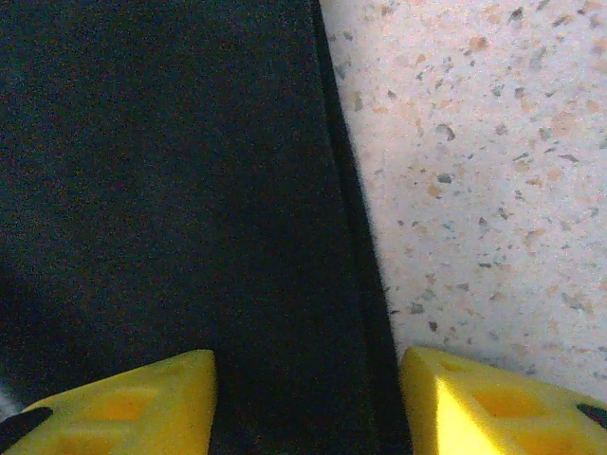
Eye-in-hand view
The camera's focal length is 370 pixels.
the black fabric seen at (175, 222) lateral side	Left
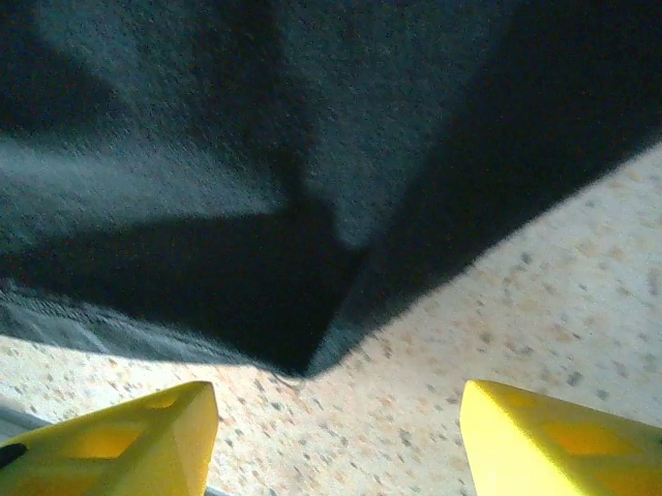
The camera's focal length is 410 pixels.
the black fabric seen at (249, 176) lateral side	Left
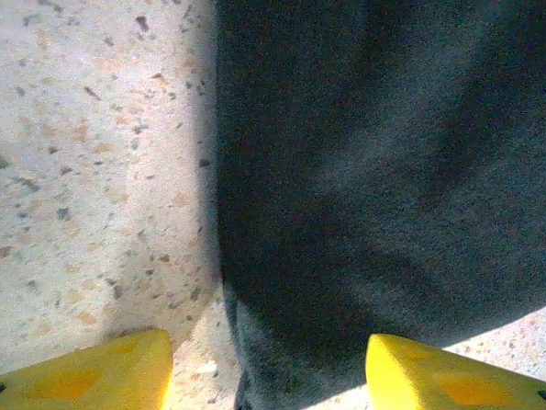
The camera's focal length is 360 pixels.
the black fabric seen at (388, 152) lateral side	Right
